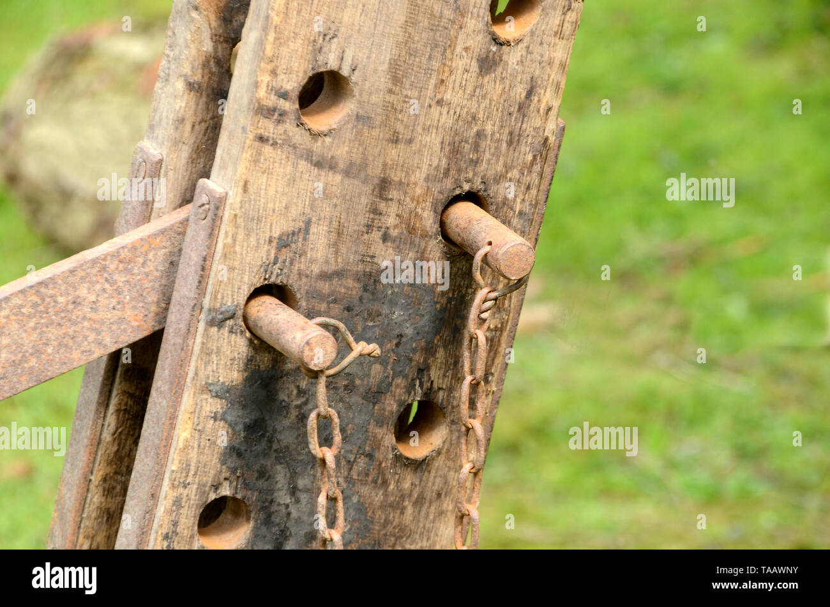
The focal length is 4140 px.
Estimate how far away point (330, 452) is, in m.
1.834
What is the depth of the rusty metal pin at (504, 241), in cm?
184.2
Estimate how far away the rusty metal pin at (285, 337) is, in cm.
181.9
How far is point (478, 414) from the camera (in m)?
1.850
